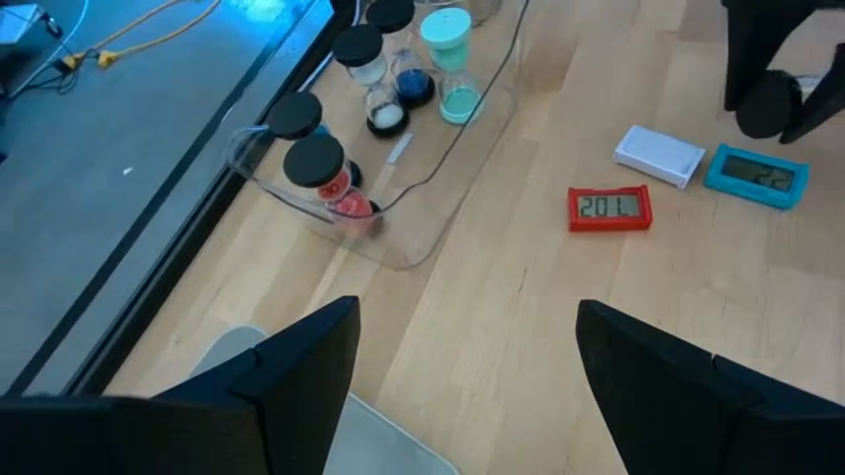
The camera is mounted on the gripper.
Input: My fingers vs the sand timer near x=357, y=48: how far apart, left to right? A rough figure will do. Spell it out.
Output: left three inches
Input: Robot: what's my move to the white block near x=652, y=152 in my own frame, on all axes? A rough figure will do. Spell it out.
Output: right seven inches / up zero inches / forward ten inches
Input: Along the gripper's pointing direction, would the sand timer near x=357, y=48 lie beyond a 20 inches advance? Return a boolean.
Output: false
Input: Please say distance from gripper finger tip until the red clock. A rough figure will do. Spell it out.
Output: eleven inches
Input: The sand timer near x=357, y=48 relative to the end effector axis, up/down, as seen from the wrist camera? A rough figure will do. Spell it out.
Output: up three inches
